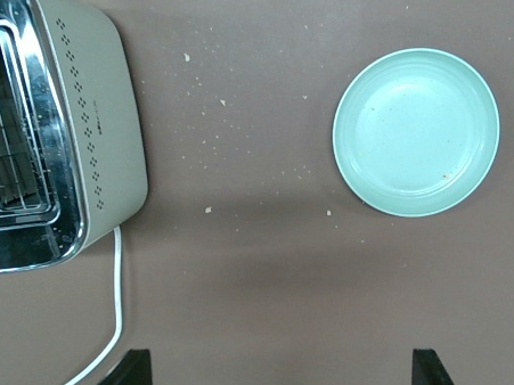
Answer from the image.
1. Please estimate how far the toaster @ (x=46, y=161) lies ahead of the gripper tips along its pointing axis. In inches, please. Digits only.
7.8
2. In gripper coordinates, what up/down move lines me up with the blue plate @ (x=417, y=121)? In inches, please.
4.5 up
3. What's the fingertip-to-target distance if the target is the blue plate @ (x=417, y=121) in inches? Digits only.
16.5
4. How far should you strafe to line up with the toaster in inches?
8.1 to the left
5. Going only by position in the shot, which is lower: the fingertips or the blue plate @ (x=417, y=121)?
the fingertips
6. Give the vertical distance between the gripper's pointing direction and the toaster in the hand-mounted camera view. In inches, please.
2.8 up
